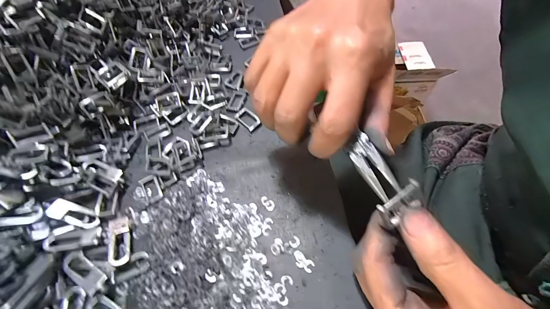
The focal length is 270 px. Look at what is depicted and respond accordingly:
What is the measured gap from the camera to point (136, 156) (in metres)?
0.262

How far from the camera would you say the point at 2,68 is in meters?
0.228

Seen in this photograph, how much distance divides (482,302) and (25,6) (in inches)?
15.25

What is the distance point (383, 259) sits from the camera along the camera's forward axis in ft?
0.491

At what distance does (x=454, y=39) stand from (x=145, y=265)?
2074 millimetres

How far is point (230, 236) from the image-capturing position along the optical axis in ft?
0.696

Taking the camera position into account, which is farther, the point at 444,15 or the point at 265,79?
the point at 444,15

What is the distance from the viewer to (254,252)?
20.7cm

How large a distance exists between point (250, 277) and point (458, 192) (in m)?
0.250

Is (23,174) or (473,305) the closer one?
(473,305)

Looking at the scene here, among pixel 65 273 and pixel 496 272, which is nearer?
pixel 65 273

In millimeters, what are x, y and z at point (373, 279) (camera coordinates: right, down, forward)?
(54, 68, 147)

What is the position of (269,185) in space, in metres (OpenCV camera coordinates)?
(-0.005, 0.027, 0.238)

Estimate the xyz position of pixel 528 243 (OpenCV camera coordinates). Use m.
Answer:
(0.188, 0.066, 0.201)

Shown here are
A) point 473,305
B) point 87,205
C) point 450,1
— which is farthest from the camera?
point 450,1

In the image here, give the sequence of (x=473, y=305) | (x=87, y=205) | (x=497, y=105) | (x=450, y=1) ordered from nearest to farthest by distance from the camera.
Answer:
(x=473, y=305), (x=87, y=205), (x=497, y=105), (x=450, y=1)

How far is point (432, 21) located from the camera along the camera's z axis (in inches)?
64.09

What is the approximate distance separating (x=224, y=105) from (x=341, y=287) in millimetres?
201

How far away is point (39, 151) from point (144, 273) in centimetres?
12.9

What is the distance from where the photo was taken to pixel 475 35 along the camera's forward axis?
1676 millimetres

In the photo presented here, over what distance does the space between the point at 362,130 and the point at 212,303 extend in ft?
0.495

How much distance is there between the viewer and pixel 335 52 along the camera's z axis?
0.491 ft

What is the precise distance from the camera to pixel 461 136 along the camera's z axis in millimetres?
354
